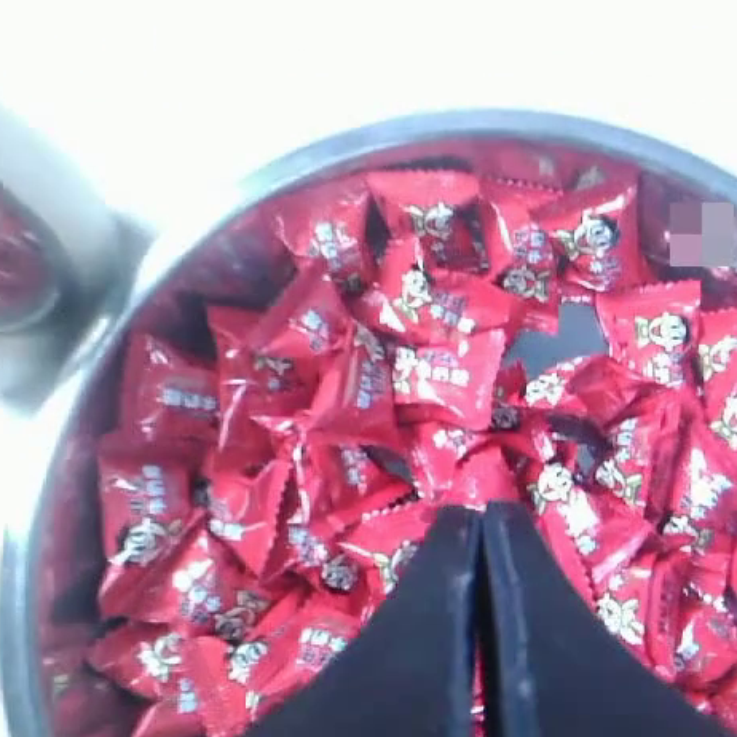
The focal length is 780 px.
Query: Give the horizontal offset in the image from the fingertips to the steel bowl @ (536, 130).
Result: Right by 1.5 cm
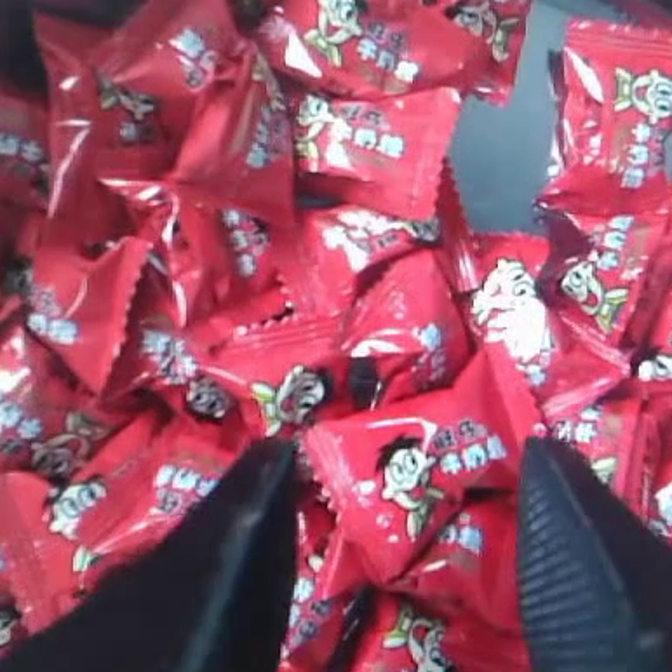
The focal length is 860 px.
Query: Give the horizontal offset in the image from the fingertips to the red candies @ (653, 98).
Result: Right by 5.0 cm
